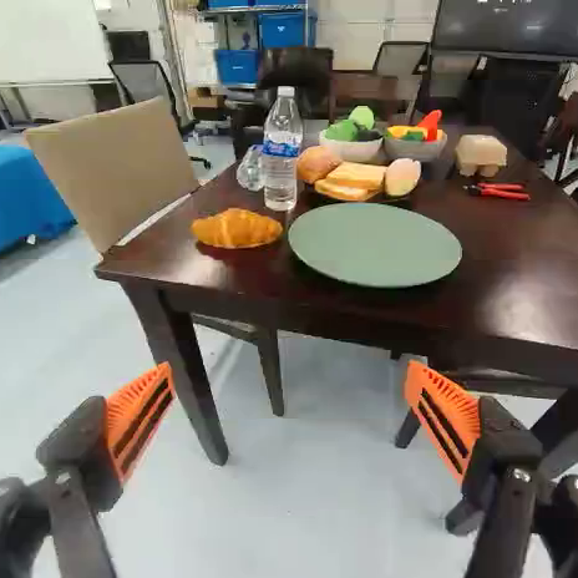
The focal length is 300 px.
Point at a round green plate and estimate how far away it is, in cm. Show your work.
Pixel: (374, 246)
Opposite edges: (288, 241), (461, 250)
Apparent span = √((461 - 288)² + (250 - 241)²) = 173 px
Real span ≈ 25.1 cm
Distance = focal length × real span / apparent span = 300 × 25.1 / 173 = 43.5 cm
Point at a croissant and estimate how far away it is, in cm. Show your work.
Pixel: (236, 228)
Opposite edges: (191, 228), (283, 228)
Apparent span = 283 - 191 = 92 px
Real span ≈ 14.5 cm
Distance = focal length × real span / apparent span = 300 × 14.5 / 92 = 47.3 cm
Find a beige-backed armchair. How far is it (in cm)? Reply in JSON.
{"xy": [117, 167], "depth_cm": 73.5}
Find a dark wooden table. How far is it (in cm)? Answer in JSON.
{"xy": [526, 280], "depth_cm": 39.5}
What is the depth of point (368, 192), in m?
0.601
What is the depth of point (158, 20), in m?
3.291
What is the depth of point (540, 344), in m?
0.315
